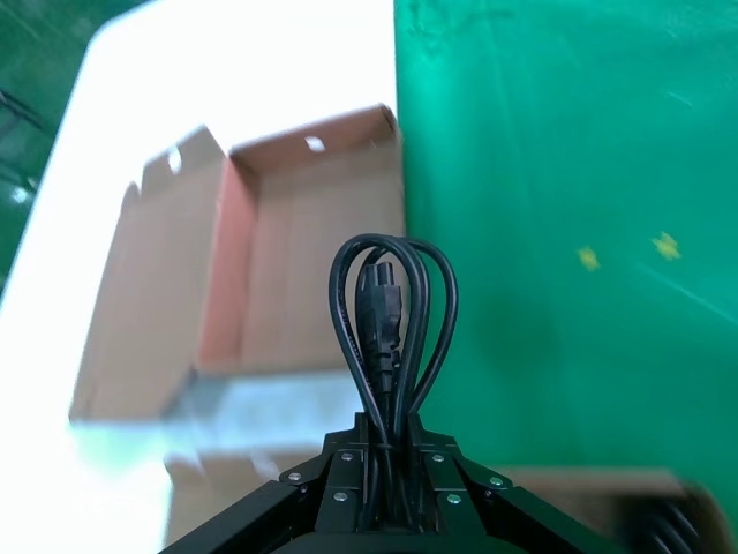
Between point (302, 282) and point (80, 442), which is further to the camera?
point (80, 442)

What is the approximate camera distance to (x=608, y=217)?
13.91 inches

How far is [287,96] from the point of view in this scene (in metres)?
0.518

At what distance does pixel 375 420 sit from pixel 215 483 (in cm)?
26.2

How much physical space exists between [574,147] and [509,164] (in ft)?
0.181

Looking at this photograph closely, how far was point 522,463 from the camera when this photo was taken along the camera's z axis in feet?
1.029

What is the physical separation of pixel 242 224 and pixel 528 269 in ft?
0.897

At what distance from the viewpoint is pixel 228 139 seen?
1.729ft

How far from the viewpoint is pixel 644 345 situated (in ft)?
1.021

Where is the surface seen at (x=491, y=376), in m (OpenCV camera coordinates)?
(0.095, 0.078, 0.343)

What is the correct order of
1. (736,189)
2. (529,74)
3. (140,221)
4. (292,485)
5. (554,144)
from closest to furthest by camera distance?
(292,485) < (736,189) < (554,144) < (529,74) < (140,221)

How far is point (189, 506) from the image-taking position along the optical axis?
1.229ft

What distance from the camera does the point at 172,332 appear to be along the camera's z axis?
39.9 centimetres

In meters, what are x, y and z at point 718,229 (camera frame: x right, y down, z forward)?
(0.253, -0.032, 0.320)

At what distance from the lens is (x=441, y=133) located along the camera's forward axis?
43.7 cm

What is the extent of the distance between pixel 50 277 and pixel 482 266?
1.685 feet

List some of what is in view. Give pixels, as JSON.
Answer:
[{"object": "black plug", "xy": [381, 298]}]
